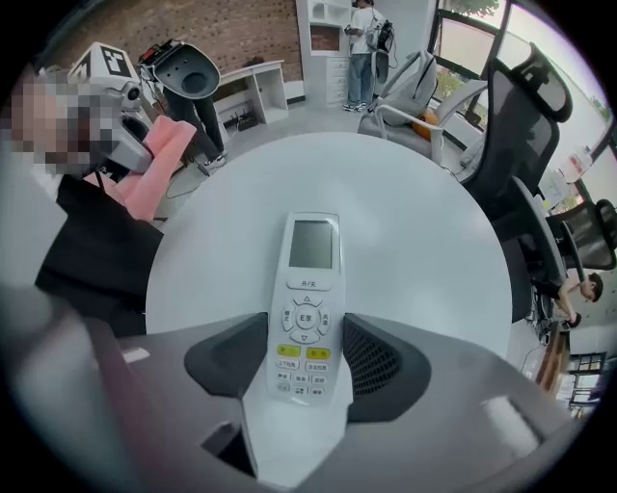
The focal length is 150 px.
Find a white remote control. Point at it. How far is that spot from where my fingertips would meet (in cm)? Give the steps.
Where the fingertips would meet: pixel (298, 312), depth ≈ 10.7 cm
White remote control: pixel (306, 299), depth ≈ 10.7 cm
Forward = object depth − fingertip depth = 10.7 − 10.7 = 0.0 cm
Right of the fingertips ≈ 0.6 cm
Down from the fingertips ≈ -1.1 cm
Distance = √(forward² + right² + down²) = √(0.0² + 0.6² + (-1.1)²) = 1.3 cm
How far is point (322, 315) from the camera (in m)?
0.103
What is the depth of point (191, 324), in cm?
10.1
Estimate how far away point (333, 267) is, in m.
0.114
